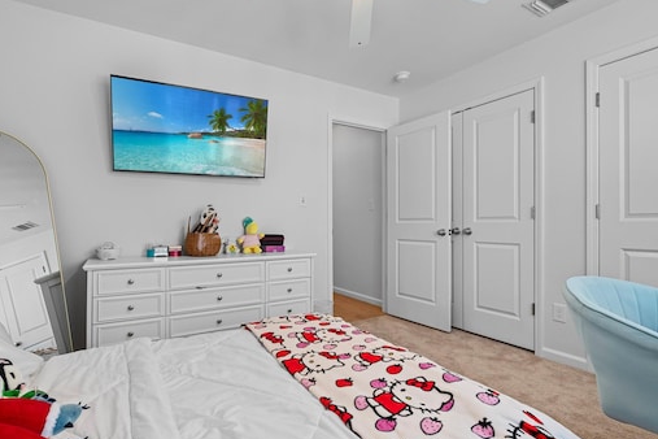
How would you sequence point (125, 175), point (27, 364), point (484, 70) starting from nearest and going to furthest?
point (27, 364) < point (125, 175) < point (484, 70)

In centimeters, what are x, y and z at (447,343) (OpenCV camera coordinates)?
(100, 106, 312)

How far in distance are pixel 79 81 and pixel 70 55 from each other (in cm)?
19

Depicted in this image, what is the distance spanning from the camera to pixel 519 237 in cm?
302

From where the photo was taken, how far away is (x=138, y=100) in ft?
8.13

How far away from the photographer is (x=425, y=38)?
2.79 meters

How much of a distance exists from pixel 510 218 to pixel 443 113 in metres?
1.17

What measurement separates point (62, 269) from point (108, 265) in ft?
1.73

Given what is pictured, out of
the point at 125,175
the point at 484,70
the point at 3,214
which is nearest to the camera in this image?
the point at 3,214

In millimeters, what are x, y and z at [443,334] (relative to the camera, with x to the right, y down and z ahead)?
(1049, 1062, 3379)

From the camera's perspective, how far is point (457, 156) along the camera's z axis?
3484 millimetres

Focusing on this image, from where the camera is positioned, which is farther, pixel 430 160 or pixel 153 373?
pixel 430 160

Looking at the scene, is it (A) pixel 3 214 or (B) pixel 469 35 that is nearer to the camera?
(A) pixel 3 214

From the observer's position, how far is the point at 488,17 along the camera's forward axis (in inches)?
99.9

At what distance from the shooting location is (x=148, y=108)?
2.53 meters

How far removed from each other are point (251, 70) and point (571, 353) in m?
3.46

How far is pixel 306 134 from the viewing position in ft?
11.3

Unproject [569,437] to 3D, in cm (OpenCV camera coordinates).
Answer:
(62, 56, 98)

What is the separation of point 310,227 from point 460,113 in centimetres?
184

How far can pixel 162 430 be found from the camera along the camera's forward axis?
32.8 inches

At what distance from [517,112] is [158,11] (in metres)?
2.92

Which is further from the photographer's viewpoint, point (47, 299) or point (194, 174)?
point (194, 174)

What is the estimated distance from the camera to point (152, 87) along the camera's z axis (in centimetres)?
253
